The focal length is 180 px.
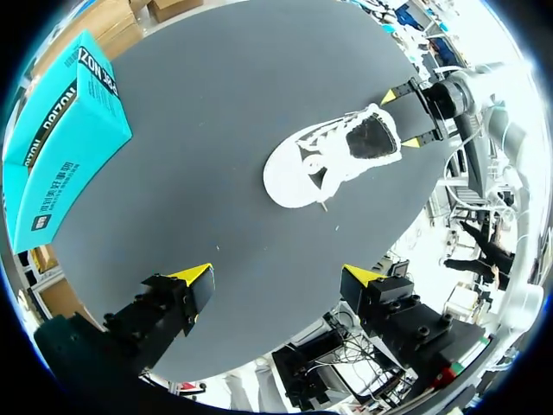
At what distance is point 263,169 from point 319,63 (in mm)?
258

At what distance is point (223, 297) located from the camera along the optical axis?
25.6cm

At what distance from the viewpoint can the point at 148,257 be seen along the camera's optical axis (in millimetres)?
225

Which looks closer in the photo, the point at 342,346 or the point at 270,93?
the point at 270,93

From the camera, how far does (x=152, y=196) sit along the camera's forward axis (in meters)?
0.23

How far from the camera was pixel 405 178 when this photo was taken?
345 mm

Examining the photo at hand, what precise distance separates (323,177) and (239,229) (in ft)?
0.45

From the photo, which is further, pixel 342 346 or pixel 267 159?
pixel 342 346

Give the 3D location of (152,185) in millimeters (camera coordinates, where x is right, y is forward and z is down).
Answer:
(-188, 226, -27)

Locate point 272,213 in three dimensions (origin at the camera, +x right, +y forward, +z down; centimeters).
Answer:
(-0.8, 27.1, 1.4)

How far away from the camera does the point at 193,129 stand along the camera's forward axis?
0.785ft

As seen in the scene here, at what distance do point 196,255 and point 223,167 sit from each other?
0.448 ft

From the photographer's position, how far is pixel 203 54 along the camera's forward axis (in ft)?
0.76

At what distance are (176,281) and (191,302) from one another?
0.01 metres

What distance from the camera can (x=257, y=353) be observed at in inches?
10.72

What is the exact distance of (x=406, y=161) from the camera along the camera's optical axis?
345 mm

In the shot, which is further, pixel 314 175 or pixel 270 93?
pixel 270 93

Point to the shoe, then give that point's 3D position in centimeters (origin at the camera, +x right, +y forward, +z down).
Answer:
(333,156), at (6.6, 20.9, -5.7)

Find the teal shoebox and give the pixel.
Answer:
(60, 146)
